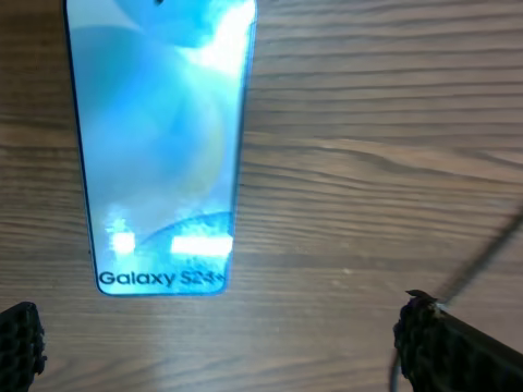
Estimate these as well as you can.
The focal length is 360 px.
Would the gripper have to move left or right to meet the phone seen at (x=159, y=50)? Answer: Left!
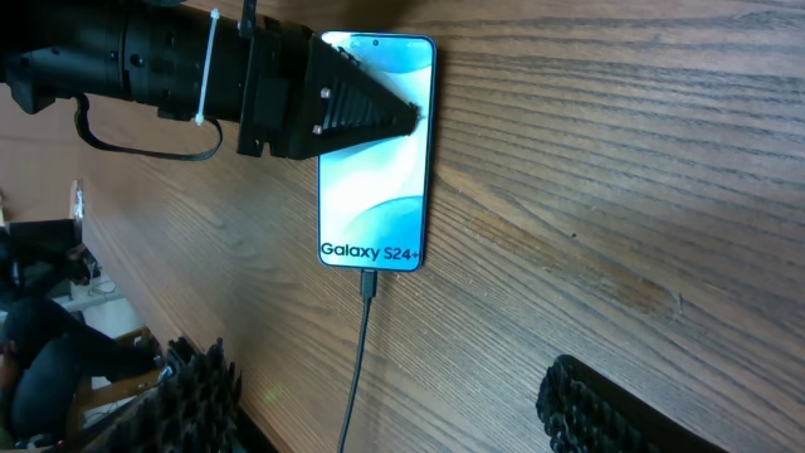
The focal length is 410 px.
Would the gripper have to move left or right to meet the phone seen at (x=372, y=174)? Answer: Left!
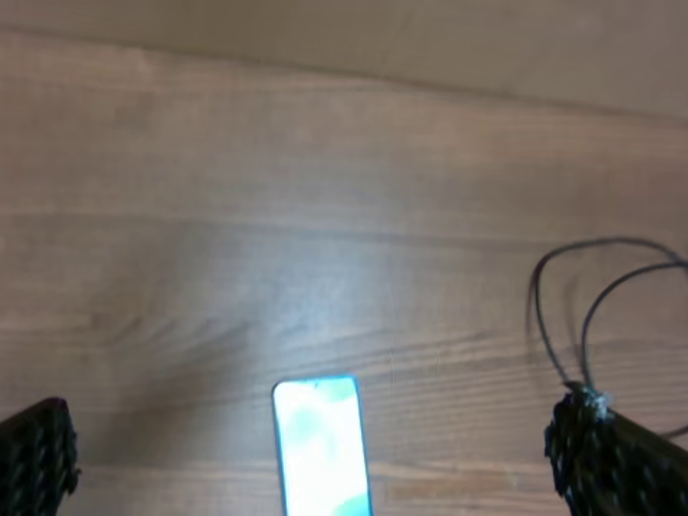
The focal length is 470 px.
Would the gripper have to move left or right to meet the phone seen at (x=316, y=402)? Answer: Right!
